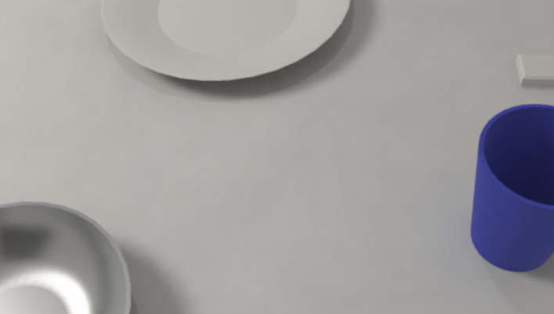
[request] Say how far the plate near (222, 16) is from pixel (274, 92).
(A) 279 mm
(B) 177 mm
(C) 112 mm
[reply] C
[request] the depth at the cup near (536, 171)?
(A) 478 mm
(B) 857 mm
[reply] A
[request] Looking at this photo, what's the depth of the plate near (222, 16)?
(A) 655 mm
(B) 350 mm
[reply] A
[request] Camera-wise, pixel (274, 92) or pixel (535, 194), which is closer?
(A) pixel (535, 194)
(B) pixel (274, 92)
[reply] A
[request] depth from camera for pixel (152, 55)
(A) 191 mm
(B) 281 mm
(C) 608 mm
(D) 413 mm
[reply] C
